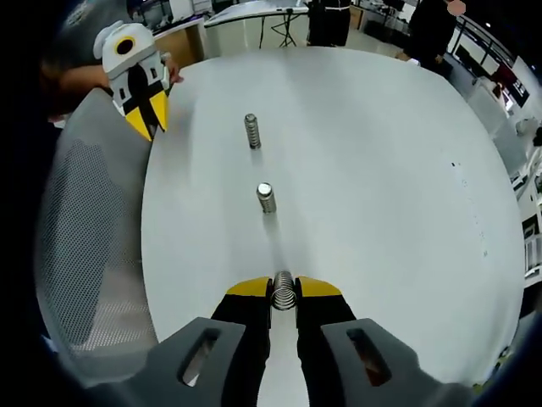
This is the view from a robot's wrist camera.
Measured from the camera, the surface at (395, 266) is 17.6 centimeters away.
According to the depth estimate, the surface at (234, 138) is 25.1 centimeters from the camera.
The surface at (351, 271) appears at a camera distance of 17.8 centimeters.
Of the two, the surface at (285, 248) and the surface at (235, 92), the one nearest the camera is the surface at (285, 248).
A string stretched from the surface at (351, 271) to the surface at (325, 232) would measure 5.5 centimeters.
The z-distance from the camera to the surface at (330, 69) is 33.9 centimeters.
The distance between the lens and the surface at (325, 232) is 19.6 centimeters.
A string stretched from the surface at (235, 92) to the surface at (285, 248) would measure 30.0 centimeters.
